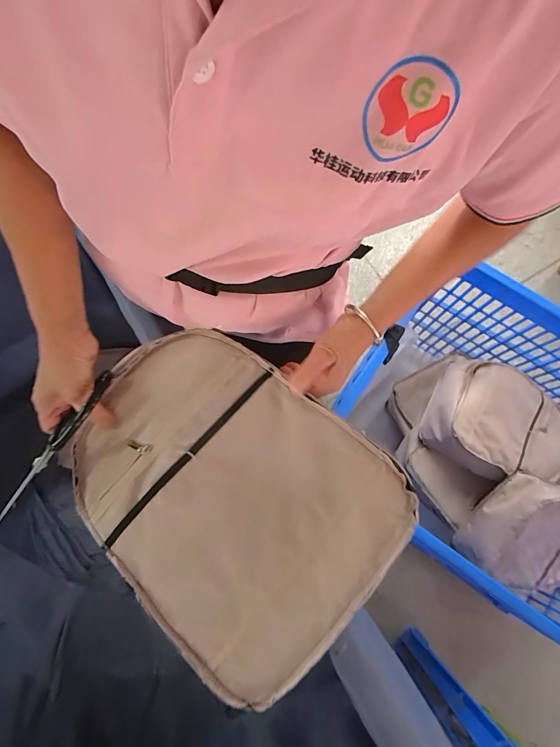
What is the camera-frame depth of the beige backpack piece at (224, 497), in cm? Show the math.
Opposite edges: (112, 370), (379, 585)
Actual size across the line of sight ≈ 37.8 cm
Apparent size = √((379 − 112)² + (585 − 370)²) = 343 px
Focal length ≈ 360 px
Depth = focal length × actual size ÷ apparent size = 360 × 37.8 ÷ 343 = 39.7 cm
